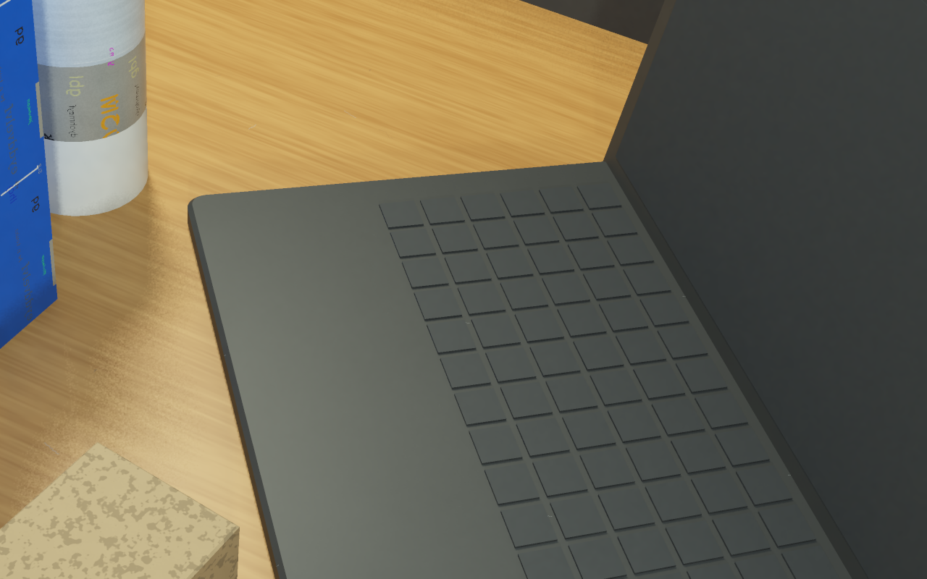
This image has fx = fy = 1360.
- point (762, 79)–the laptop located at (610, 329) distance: 4.6 in
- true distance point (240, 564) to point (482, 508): 3.4 in
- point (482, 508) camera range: 19.1 in
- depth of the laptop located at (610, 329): 22.1 in
